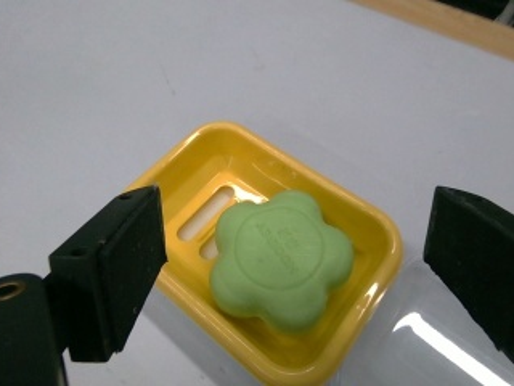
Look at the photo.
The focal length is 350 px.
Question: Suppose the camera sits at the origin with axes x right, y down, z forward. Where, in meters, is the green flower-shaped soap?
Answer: (0.007, 0.028, 0.147)

